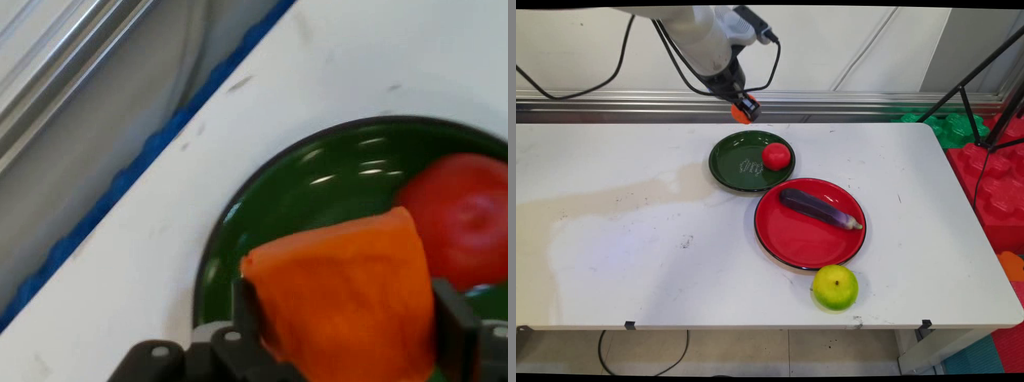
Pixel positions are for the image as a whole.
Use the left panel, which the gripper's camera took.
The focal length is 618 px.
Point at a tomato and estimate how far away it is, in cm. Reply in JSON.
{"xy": [474, 215], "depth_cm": 30.5}
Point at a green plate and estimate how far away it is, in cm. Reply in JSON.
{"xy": [258, 223], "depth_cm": 38.0}
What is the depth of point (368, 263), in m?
0.162
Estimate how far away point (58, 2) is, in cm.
48.1
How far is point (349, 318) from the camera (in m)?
0.160
